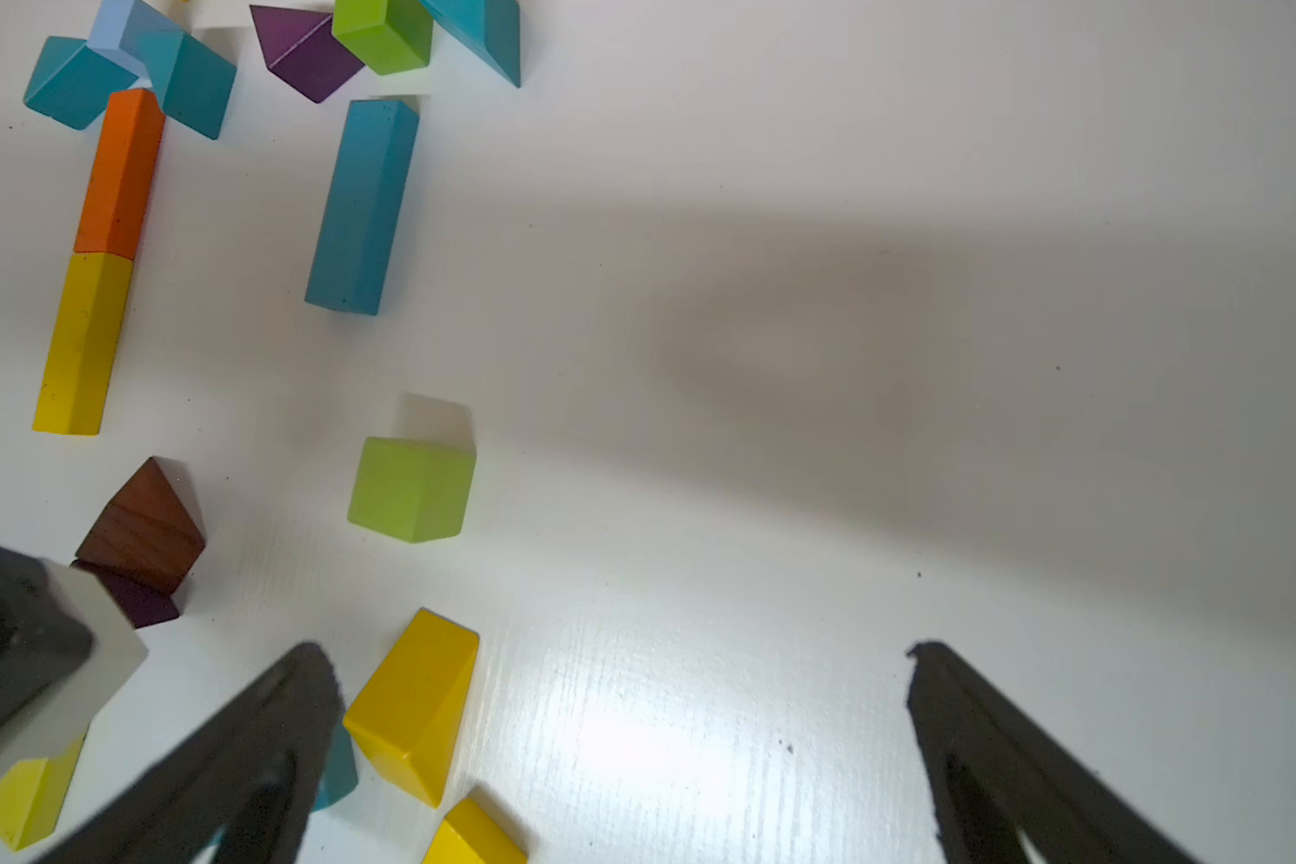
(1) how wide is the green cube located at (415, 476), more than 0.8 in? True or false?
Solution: True
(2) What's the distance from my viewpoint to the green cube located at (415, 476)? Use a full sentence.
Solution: The z-distance from the camera to the green cube located at (415, 476) is 8.1 in.
